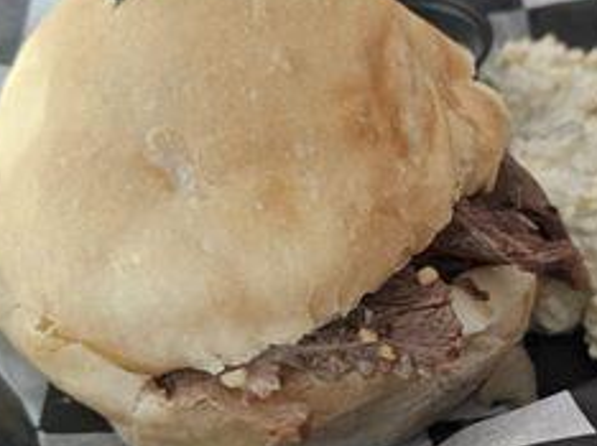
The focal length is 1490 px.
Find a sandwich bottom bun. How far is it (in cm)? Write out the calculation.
Position in the image: (304, 396)
Endpoints: (59, 386), (529, 365)
Span in the image = √((529 − 59)² + (386 − 365)²) = 470 px
Real span ≈ 9.3 cm
Distance from the camera = focal length × real span ÷ span in the image = 1490 × 9.3 ÷ 470 = 29.5 cm
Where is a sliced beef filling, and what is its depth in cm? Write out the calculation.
Position in the image: (417, 296)
Endpoints: (167, 393), (560, 220)
Span in the image = √((560 − 167)² + (393 − 220)²) = 429 px
Real span ≈ 8.7 cm
Distance from the camera = focal length × real span ÷ span in the image = 1490 × 8.7 ÷ 429 = 30.2 cm
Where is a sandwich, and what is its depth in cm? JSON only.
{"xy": [256, 210], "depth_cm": 28.3}
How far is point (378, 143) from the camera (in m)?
0.295
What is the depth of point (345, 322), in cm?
29.7
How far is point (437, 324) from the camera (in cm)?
29.6
